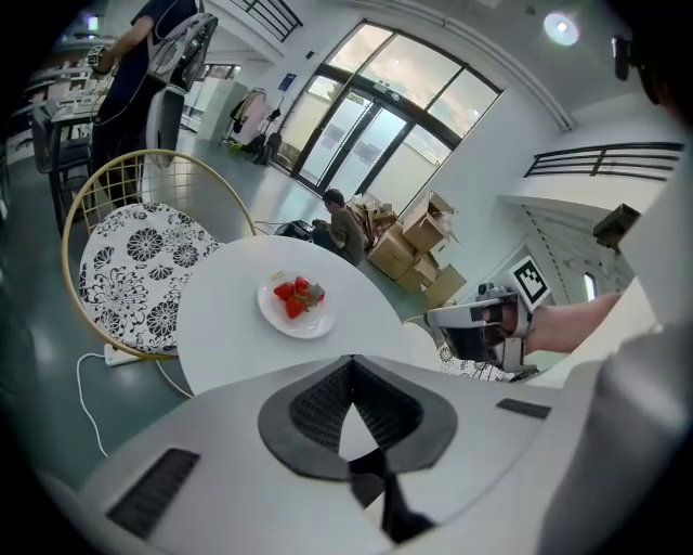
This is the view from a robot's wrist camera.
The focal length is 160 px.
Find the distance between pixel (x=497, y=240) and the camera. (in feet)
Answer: about 8.6 feet
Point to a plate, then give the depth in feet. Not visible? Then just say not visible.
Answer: (x=314, y=325), 0.9 feet
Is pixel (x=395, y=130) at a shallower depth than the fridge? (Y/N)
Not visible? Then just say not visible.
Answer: not visible
